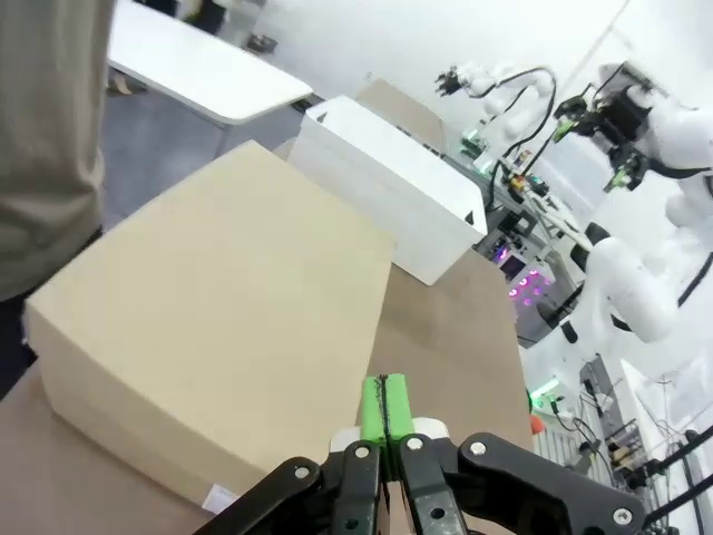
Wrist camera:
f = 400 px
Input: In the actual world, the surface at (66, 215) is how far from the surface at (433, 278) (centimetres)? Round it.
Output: About 59 cm, straight-line.
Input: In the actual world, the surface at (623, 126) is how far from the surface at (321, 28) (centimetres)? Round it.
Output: About 333 cm, straight-line.
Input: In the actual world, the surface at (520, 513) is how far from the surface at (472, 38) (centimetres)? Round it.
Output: About 351 cm, straight-line.
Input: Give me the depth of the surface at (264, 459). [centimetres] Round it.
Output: I'd say 21 cm.
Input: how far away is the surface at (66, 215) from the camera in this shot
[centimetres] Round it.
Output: The camera is 38 cm from the surface at (66, 215).
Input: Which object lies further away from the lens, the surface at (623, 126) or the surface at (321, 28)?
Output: The surface at (321, 28).
